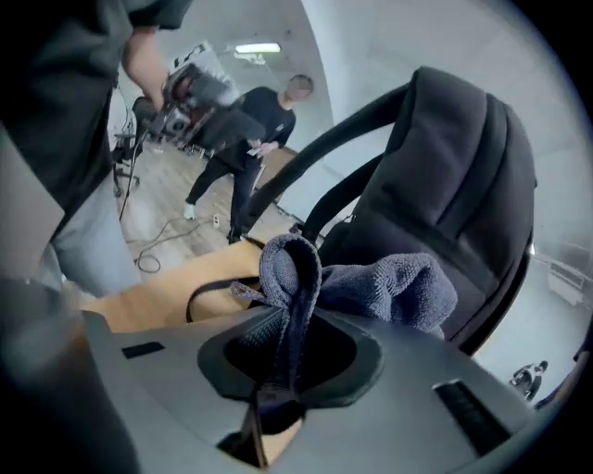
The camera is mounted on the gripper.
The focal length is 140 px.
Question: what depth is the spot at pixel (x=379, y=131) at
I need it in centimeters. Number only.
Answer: 229.6

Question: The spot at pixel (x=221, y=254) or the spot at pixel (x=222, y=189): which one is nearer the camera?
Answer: spot at pixel (x=221, y=254)

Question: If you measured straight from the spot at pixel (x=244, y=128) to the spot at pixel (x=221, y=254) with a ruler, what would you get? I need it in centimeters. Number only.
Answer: 20.6

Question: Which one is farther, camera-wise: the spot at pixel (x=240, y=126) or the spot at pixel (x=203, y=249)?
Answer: spot at pixel (x=203, y=249)

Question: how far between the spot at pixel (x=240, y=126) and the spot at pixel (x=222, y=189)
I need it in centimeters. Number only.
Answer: 276.4

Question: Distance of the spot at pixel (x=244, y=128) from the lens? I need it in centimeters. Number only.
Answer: 18.4

